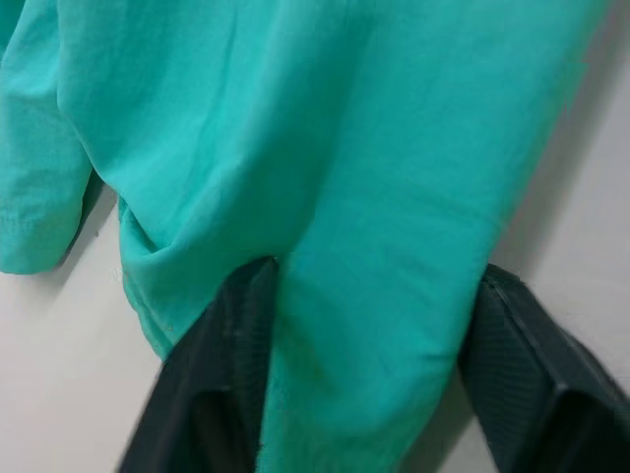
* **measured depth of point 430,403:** 8.0 cm
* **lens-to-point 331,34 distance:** 7.6 cm
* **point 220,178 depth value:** 8.7 cm
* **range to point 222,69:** 10.9 cm
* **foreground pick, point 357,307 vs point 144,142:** Point 357,307
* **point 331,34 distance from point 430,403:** 7.8 cm
